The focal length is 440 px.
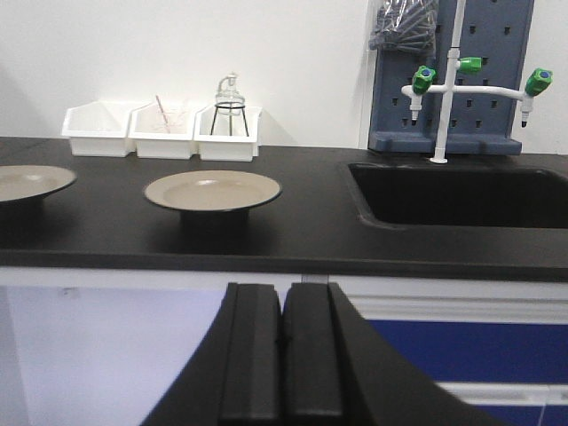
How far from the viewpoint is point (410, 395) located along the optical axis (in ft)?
0.240

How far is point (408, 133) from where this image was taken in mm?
1261

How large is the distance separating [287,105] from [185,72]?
0.302 m

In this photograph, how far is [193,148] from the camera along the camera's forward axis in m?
1.138

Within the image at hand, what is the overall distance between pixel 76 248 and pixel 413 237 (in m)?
0.492

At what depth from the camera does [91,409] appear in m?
1.152

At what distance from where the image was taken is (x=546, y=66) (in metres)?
1.259

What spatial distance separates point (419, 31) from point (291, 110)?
397mm

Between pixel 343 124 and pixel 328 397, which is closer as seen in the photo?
pixel 328 397

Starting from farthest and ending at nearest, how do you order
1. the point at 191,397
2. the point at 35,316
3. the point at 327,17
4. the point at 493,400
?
the point at 327,17 > the point at 35,316 > the point at 493,400 > the point at 191,397

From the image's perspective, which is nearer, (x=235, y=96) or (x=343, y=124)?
(x=235, y=96)

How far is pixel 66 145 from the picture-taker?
4.008 ft

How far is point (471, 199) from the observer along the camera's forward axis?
1.128 meters

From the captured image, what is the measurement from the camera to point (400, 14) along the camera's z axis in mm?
1126

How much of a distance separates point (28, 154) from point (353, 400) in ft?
4.039

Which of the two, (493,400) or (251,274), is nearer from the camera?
(251,274)

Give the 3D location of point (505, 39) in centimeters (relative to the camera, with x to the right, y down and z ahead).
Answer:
(59.5, -42.9, 119.4)

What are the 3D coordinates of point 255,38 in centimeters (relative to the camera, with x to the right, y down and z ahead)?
(-8.0, -44.6, 122.9)

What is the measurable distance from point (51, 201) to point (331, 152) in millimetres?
728

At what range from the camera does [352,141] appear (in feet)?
4.313

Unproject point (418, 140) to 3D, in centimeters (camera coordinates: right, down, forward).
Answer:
(36.6, -15.9, 120.1)

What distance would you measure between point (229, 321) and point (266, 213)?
0.667 meters

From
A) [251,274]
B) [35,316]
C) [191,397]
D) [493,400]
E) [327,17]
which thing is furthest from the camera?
[327,17]
